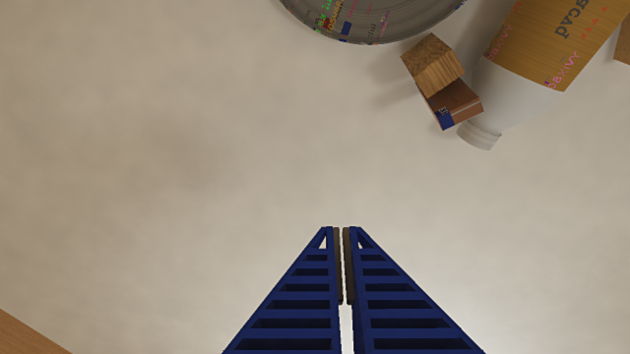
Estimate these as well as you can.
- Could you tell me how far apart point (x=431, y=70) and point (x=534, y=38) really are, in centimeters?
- around 6 cm
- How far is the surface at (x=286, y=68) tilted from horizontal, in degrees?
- around 0 degrees
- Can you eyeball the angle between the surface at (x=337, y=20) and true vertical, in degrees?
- around 68 degrees
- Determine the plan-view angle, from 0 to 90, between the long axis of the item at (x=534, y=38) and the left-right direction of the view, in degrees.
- around 72 degrees
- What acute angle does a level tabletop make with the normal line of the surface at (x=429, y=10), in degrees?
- around 63 degrees
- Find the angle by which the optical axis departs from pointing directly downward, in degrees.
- around 35 degrees
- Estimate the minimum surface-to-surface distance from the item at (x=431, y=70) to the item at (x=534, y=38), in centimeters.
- around 2 cm
